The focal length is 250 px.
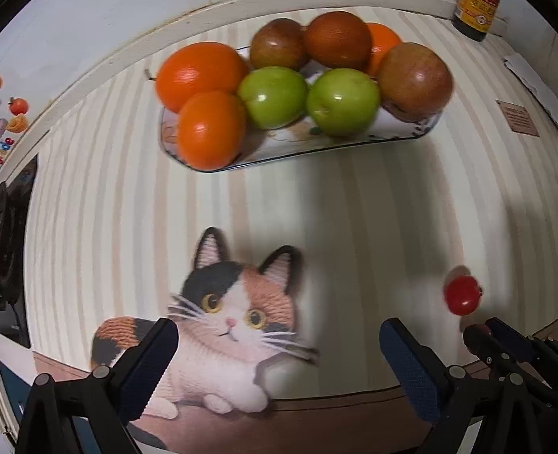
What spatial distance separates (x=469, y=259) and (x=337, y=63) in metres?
0.190

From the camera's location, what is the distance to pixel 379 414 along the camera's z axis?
14.6 cm

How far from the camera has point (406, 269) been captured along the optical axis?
0.171 metres

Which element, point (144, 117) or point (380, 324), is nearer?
point (380, 324)

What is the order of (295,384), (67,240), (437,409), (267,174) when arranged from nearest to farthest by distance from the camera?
(437,409), (295,384), (267,174), (67,240)

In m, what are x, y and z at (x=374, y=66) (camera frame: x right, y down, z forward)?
(0.080, -0.137, 0.164)

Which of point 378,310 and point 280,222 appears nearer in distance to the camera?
point 378,310

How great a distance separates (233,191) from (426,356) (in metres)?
0.184

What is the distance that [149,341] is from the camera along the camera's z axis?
3.10 inches

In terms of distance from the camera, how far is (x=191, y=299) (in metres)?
0.194

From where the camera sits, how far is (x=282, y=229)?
194 millimetres

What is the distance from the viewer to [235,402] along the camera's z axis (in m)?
0.167

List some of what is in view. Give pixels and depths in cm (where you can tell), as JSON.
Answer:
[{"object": "dark sauce bottle", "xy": [476, 7]}, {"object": "oblong patterned dish", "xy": [316, 146], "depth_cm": 18.3}, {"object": "flat calico cat-shaped mat", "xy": [232, 328], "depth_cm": 18.3}]

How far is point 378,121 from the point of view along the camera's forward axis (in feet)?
0.626

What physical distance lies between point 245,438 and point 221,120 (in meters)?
0.259

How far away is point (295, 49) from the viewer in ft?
0.547

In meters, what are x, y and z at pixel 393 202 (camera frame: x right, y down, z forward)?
(0.093, -0.021, 0.183)

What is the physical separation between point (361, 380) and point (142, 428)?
0.241 m
